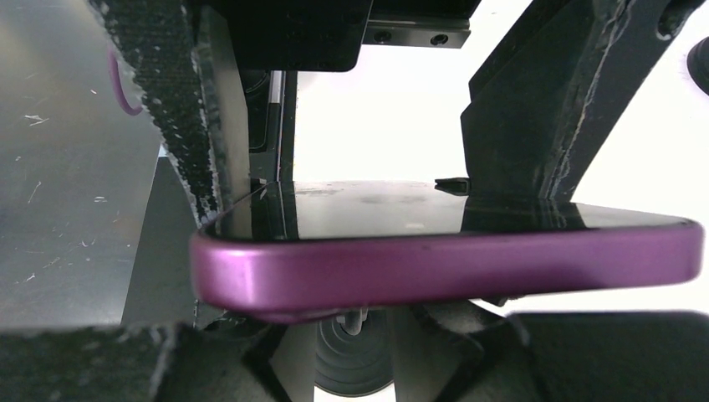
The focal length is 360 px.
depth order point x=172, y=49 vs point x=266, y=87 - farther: point x=266, y=87
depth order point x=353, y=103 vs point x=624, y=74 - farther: point x=353, y=103
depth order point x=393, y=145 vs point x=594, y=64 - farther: point x=393, y=145
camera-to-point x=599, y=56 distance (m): 0.08
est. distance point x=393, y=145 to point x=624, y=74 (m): 0.31
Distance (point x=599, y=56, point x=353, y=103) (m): 0.35
